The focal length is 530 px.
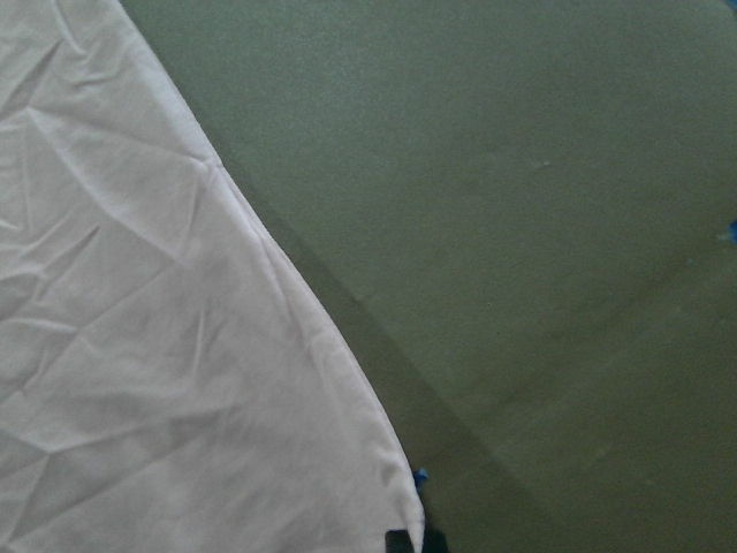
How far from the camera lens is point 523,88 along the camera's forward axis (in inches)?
7.00

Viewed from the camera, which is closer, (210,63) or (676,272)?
(676,272)

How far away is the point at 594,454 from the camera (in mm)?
156

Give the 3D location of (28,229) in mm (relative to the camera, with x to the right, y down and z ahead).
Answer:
(-120, -16, 187)

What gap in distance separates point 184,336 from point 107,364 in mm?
28

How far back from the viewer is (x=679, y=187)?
0.547 feet

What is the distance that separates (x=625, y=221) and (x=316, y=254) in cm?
9.9

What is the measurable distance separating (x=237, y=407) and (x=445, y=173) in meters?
0.101

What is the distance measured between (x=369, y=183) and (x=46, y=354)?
0.402 feet

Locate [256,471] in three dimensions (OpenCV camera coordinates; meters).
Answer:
(-0.035, 0.061, 0.165)

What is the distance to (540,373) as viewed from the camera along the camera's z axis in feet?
0.530

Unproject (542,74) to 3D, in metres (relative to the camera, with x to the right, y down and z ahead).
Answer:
(0.058, -0.067, 0.178)

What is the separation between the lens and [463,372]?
0.164 meters

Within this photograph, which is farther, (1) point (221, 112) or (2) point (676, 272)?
(1) point (221, 112)

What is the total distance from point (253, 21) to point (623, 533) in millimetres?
206

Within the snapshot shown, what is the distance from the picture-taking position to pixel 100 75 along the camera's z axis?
19.4cm

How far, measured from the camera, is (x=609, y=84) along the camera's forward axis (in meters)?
0.175

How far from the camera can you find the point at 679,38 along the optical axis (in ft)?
0.574

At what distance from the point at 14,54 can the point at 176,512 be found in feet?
0.581

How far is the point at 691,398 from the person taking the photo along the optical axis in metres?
0.156

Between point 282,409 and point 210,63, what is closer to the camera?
point 282,409
